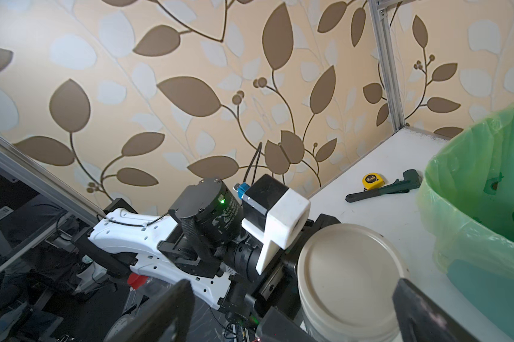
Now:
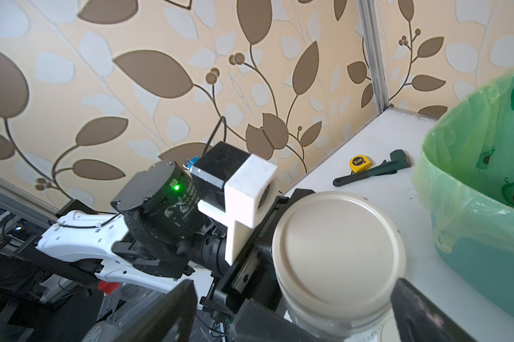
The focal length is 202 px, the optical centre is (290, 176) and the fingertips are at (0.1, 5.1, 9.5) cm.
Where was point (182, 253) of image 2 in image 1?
[218, 256]
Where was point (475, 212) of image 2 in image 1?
[468, 237]
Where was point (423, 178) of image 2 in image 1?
[424, 201]
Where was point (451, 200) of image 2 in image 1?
[448, 224]
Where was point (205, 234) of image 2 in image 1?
[239, 243]
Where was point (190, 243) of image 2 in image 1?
[225, 248]
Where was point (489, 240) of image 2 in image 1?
[481, 264]
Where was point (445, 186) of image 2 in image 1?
[443, 211]
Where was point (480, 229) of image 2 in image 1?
[473, 252]
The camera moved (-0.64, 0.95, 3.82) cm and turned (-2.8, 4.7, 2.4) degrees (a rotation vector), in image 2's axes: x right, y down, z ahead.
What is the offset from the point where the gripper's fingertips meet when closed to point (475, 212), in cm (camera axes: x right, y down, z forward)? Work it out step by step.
Same point in image 1: (468, 237)
Lens distortion: small
With the camera's turn undone = (468, 237) rotated by (2.8, -4.7, -2.4) degrees = (441, 216)
Disparity in x = 441 − 475 = -34 px
Pixels from centre = 441 − 290 = 151 px
Depth = (focal length × move right − pixels from centre × move ahead) / disparity = (202 × (-0.64) − 151 × 3.82) / (-34) = (-129.28 − 576.82) / (-34) = -706.1 / (-34) = 20.8 cm
Right of the camera ≈ 19.1 cm
Down from the camera ≈ 3.5 cm
From the fingertips = (right, down, depth) − fingertips = (19.1, 3.5, 20.8) − (0.1, 5.1, 9.5) = (19.0, -1.6, 11.3) cm
Between the fingers? no
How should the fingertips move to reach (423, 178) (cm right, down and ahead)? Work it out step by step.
Same point in image 1: (424, 201)
Lens distortion: small
With the camera's turn undone = (424, 201) rotated by (2.8, -4.7, -2.4) degrees = (402, 185)
Disparity in x = 402 − 423 = -21 px
Pixels from centre = 402 − 290 = 112 px
Depth = (focal length × move right − pixels from centre × move ahead) / disparity = (202 × (-0.64) − 112 × 3.82) / (-21) = (-129.28 − 427.84) / (-21) = -557.12 / (-21) = 26.5 cm
Right of the camera = (x − centre x) × depth / focal length = (423 − 290) × 26.5 / 202 = 17.4 cm
Down from the camera = (y − centre y) × depth / focal length = (178 − 176) × 26.5 / 202 = 0.3 cm
From the fingertips = (right, down, depth) − fingertips = (17.4, 0.3, 26.5) − (0.1, 5.1, 9.5) = (17.3, -4.8, 17.0) cm
Between the fingers? no
